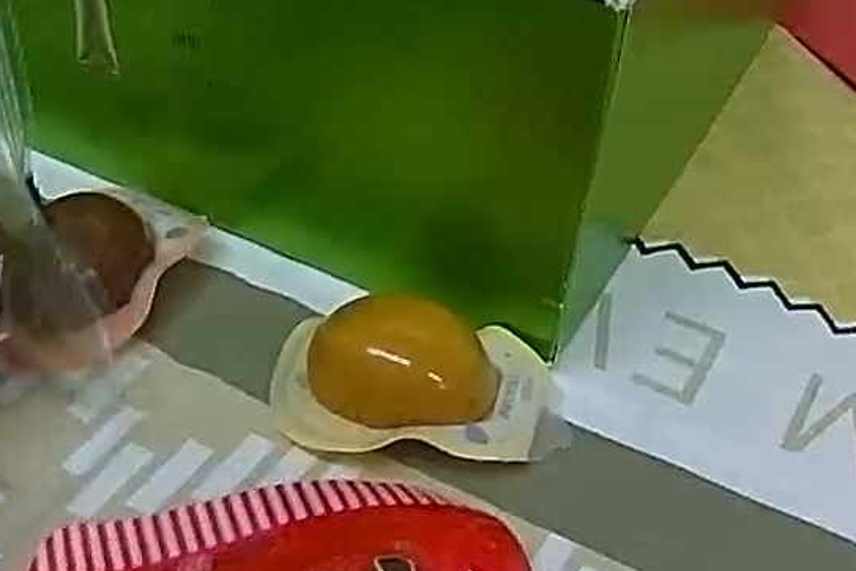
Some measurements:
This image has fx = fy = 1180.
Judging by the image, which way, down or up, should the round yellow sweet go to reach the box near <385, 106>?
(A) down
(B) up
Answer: (B) up
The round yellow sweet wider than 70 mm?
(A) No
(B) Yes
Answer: (A) No
